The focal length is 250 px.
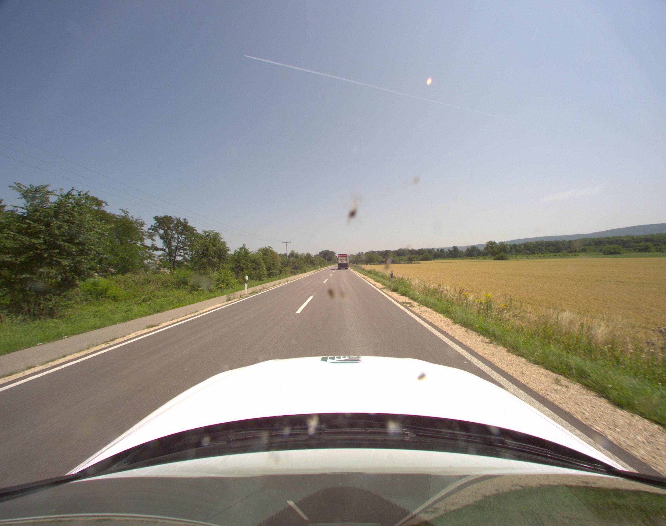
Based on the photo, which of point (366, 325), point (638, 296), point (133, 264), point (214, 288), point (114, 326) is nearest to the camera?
point (366, 325)

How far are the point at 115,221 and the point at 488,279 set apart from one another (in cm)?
4920

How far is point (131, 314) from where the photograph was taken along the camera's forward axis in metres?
10.1

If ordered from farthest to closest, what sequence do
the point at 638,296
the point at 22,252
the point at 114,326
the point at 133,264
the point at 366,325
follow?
the point at 133,264 → the point at 638,296 → the point at 22,252 → the point at 114,326 → the point at 366,325

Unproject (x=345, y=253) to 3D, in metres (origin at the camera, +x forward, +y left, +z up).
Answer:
(67.20, -2.11, 2.01)

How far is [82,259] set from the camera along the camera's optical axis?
12042 millimetres

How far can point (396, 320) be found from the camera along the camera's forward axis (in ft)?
21.4

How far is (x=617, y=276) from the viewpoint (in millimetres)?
22066

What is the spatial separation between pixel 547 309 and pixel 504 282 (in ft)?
40.7

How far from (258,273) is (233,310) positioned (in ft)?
63.4

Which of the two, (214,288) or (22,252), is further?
(214,288)

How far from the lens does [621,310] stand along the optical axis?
9.55 metres

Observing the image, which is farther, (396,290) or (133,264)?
(133,264)

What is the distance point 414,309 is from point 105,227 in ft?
55.8

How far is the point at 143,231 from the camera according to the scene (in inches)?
1666

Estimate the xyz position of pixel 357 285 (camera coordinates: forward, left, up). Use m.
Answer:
(17.05, -1.36, -1.60)

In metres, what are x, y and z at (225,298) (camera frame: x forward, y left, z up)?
(14.95, 6.72, -2.19)

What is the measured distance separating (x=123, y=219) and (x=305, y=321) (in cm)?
4367

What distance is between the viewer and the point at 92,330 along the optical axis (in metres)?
8.21

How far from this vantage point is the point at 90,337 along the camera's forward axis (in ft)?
23.7

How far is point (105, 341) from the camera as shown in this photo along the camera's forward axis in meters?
6.38

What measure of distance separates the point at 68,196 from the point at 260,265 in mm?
17474

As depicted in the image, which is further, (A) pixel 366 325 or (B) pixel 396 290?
(B) pixel 396 290
